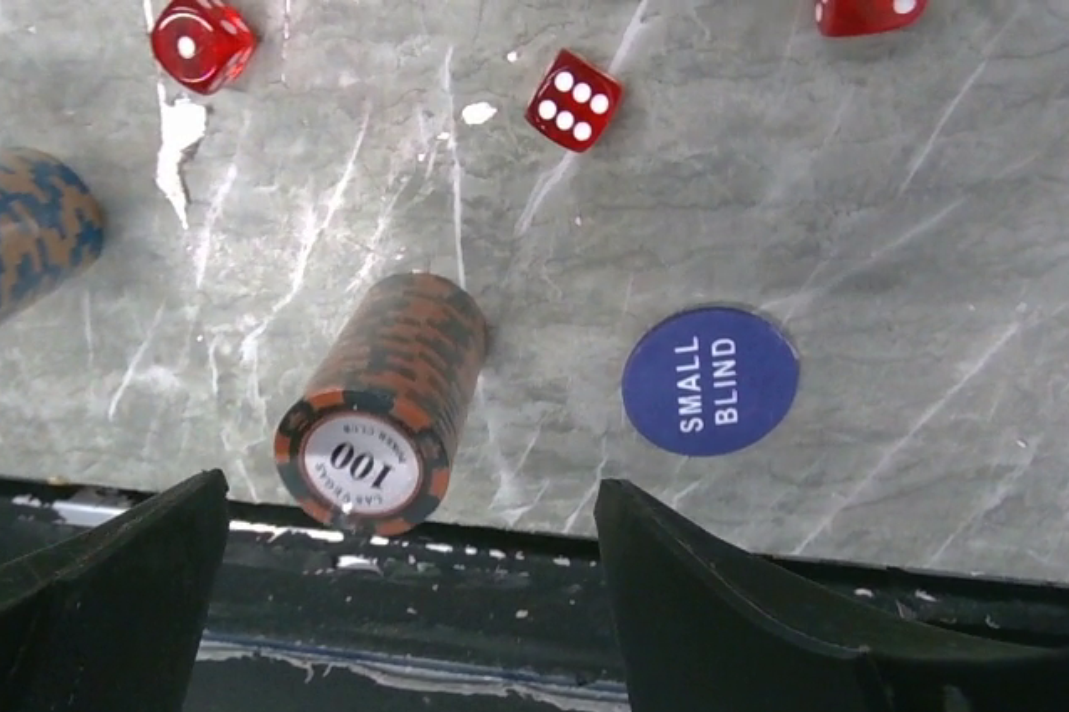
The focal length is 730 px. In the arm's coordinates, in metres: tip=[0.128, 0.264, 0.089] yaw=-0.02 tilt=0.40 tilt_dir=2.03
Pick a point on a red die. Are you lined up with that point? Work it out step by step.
Red die: at (578, 92)
Spot straight below the gripper: (419, 461)
Error right in the picture ≈ 0.027 m
Error up in the picture ≈ 0.070 m
Picture right, in the arm's axes = (cos(yaw), sin(yaw)) = (cos(-0.02), sin(-0.02)) = (1.000, -0.020)
Picture up, in the arm's axes = (-sin(yaw), cos(yaw)) = (0.020, 1.000)
Move = error right × picture right + error up × picture up = 0.027 × (1.000, -0.020) + 0.070 × (0.020, 1.000) = (0.028, 0.069) m
New position = tip + move = (0.128, 0.264) + (0.028, 0.069) = (0.156, 0.333) m
Length of the move = √(0.028² + 0.069²) = 0.074 m
Lined up (within 0.02 m)? 0.074 ≥ 0.02, so no
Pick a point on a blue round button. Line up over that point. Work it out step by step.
Blue round button: at (712, 364)
Spot straight below the gripper: (419, 461)
Error right in the picture ≈ 0.070 m
Error up in the picture ≈ -0.003 m
Picture right, in the arm's axes = (cos(yaw), sin(yaw)) = (cos(-0.02), sin(-0.02)) = (1.000, -0.020)
Picture up, in the arm's axes = (-sin(yaw), cos(yaw)) = (0.020, 1.000)
Move = error right × picture right + error up × picture up = 0.070 × (1.000, -0.020) + (-0.003) × (0.020, 1.000) = (0.070, -0.004) m
New position = tip + move = (0.128, 0.264) + (0.070, -0.004) = (0.198, 0.260) m
Length of the move = √(0.070² + (-0.004)²) = 0.070 m
Lined up before the move (within 0.02 m)? 0.070 ≥ 0.02, so no
